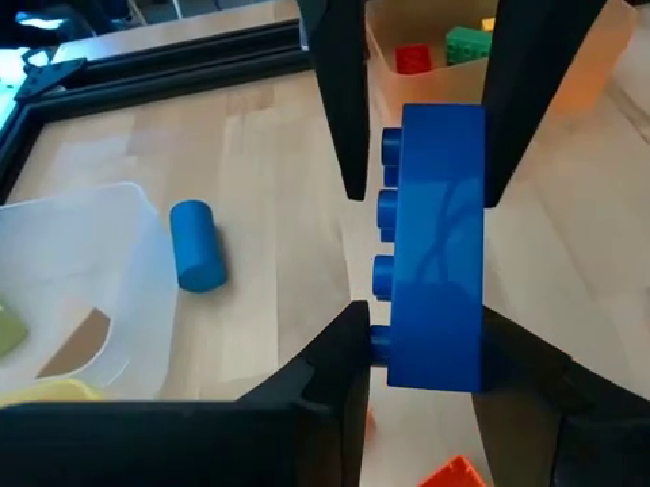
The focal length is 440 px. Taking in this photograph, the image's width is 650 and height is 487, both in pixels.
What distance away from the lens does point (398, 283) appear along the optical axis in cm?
9.3

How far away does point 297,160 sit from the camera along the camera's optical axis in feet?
1.205

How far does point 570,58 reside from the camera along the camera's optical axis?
8.5cm

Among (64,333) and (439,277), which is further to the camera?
(64,333)

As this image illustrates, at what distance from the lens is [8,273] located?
33.5 centimetres

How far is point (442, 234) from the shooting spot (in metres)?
0.093

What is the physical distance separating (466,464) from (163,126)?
38.9 cm

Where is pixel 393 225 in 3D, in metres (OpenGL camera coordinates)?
(0.016, 0.004, -0.099)

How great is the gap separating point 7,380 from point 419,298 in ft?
1.003

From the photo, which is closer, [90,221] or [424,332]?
[424,332]

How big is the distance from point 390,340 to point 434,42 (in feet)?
1.331

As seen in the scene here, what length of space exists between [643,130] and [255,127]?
1.050ft

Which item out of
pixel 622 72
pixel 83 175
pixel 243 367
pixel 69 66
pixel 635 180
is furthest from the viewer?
pixel 69 66

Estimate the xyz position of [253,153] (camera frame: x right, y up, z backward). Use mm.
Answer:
(-60, 77, -384)

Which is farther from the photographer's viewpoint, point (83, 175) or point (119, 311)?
point (83, 175)

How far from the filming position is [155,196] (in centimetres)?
37.3

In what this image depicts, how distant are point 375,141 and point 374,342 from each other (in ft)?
0.961

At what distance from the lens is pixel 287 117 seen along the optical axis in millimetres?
407

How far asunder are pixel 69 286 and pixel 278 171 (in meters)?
0.174

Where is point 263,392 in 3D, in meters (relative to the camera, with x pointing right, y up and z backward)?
(-0.009, -0.022, -0.064)

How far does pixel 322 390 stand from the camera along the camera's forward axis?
0.209ft

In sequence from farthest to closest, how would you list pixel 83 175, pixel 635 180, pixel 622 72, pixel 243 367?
1. pixel 83 175
2. pixel 622 72
3. pixel 635 180
4. pixel 243 367

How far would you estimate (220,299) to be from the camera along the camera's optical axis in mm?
298
